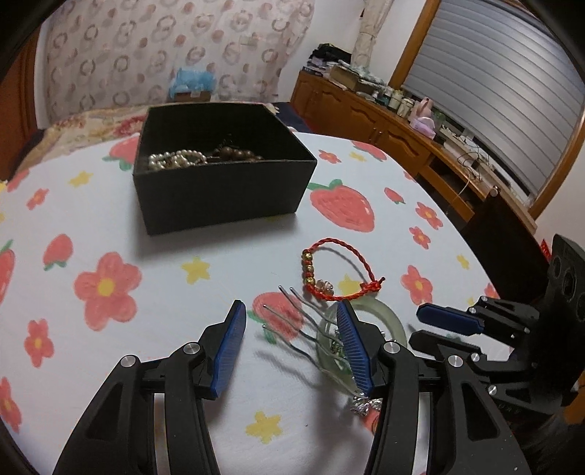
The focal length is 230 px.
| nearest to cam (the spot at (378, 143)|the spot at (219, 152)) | the spot at (219, 152) |
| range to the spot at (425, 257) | 23 cm |
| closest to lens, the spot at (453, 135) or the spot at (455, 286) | the spot at (455, 286) |
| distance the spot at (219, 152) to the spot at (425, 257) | 25 cm |
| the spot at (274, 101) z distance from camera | 182 cm |
